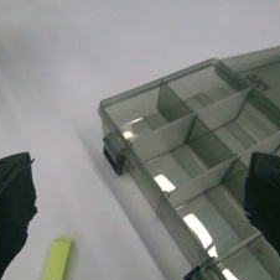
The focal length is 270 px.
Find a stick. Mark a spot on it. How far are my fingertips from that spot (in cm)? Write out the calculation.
Where the fingertips would meet: at (136, 164), depth ~ 11.2 cm
Stick: at (57, 265), depth ~ 18.2 cm
Forward = object depth - fingertip depth = 18.2 - 11.2 = 7.0 cm
Right of the fingertips ~ -4.8 cm
Down from the fingertips ~ 7.3 cm
Straight-line distance = sqrt(forward**2 + right**2 + down**2) = sqrt(7.0**2 + (-4.8)**2 + 7.3**2) = 11.2 cm
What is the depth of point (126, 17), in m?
0.383
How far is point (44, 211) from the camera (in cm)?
21.6
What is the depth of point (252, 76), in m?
0.281
